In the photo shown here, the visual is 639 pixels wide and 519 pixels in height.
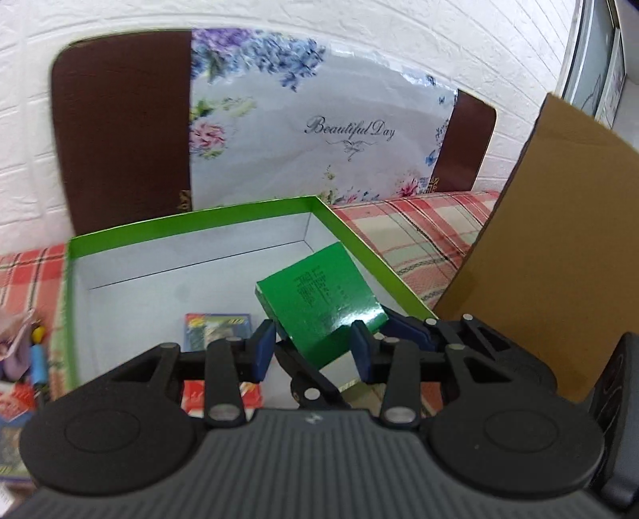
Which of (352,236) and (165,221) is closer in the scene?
(165,221)

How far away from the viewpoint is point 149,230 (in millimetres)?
250

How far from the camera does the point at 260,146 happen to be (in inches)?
14.18

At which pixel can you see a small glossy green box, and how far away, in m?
(320, 304), 0.149 m

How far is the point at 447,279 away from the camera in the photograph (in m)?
0.380

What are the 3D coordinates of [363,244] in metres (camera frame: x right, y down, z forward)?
(0.051, -0.013, 0.293)

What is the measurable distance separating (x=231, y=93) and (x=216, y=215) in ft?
0.475

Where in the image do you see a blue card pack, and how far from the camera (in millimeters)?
(218, 327), 237 millimeters

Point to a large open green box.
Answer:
(200,224)

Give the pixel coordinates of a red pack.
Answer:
[196,395]

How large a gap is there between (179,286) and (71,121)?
226mm

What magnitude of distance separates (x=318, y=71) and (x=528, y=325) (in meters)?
0.369

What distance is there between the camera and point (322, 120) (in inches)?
14.87

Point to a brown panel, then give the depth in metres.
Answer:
(120, 128), 0.256 metres

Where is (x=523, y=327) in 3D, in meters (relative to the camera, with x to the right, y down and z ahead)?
(0.191, 0.063, 0.214)

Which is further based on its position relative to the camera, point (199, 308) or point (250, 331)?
point (199, 308)

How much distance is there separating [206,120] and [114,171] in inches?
4.90

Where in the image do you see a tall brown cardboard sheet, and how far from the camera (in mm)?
(559, 240), 176 mm

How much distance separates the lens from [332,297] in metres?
0.152

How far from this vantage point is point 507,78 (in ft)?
1.733

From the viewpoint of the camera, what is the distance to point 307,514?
0.034 m

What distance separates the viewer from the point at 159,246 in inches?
10.51

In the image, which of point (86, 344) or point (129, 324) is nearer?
point (86, 344)
